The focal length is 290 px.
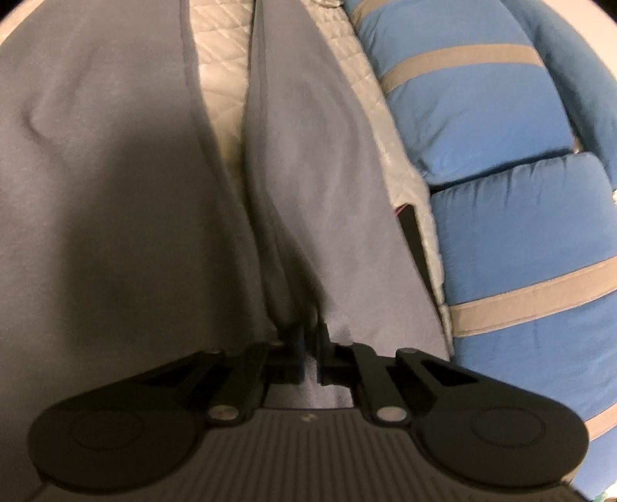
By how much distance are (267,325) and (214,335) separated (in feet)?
0.101

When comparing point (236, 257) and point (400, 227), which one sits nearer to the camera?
point (236, 257)

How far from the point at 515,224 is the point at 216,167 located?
355 millimetres

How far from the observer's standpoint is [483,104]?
0.319m

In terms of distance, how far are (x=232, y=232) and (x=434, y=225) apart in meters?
0.309

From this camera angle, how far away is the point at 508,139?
31.7 cm

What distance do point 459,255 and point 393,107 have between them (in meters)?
0.257

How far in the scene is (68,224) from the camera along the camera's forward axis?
96mm

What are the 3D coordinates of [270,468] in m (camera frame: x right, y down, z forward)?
(-0.006, 0.036, 0.040)

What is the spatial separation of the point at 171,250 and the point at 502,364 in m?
0.381

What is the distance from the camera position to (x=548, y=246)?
0.886 ft

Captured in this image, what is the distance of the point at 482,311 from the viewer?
12.38 inches

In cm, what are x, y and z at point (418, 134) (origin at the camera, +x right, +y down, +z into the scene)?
(16.7, -18.9, 37.4)

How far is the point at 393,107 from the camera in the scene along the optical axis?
40.3 centimetres

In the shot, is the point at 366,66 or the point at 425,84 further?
the point at 366,66

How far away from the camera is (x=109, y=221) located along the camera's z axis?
111 mm

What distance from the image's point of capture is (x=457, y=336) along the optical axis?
1.098 ft

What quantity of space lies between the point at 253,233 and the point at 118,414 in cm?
12.3

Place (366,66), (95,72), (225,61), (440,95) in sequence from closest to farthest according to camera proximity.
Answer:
(95,72) → (225,61) → (440,95) → (366,66)

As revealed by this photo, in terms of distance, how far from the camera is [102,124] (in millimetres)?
111

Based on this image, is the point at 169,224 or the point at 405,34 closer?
the point at 169,224

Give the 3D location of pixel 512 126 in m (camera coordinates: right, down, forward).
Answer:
(0.306, -0.200, 0.309)

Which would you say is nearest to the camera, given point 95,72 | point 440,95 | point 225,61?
point 95,72
